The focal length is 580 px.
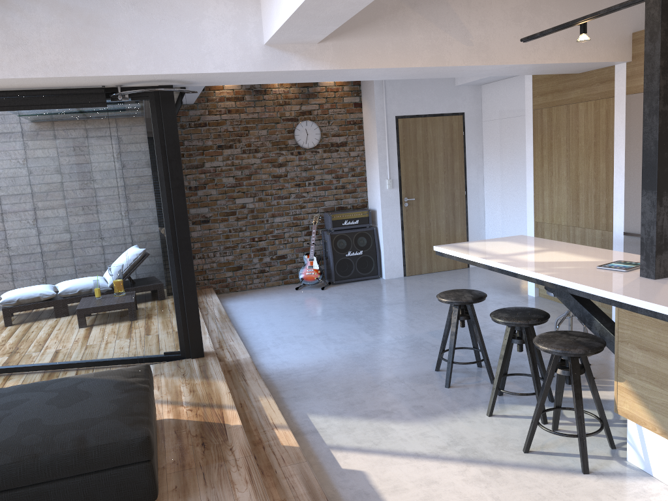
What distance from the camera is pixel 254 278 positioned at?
7693 mm

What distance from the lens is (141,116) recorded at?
13.8 ft

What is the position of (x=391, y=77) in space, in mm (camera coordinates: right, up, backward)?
(455, 1451, -4611)

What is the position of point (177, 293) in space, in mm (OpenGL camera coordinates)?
(-1194, -263, -4420)

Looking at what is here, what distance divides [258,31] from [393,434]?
2.70 metres

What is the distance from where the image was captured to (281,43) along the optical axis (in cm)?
382

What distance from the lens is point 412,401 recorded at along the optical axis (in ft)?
12.8

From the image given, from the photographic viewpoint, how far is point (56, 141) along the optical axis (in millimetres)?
4233

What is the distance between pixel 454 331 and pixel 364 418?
0.92 m

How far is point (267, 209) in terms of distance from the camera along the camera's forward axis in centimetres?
761

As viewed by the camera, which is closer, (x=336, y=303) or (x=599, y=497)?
(x=599, y=497)

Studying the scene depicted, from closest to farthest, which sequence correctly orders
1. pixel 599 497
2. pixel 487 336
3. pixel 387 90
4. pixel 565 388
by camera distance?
pixel 599 497 → pixel 565 388 → pixel 487 336 → pixel 387 90

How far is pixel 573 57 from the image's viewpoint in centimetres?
454

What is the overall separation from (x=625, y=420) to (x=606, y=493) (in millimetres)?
831

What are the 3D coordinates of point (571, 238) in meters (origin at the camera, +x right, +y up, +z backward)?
(2.32, 0.20, -5.65)

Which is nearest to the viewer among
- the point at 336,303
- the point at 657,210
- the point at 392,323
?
the point at 657,210

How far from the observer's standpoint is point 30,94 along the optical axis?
3831 millimetres

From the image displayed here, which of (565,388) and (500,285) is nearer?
(565,388)

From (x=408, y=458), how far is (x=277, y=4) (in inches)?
106

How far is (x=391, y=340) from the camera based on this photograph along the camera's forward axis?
5221 mm

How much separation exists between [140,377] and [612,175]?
4.21 metres

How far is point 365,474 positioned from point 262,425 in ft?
2.45

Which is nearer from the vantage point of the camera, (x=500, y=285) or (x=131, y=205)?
(x=131, y=205)
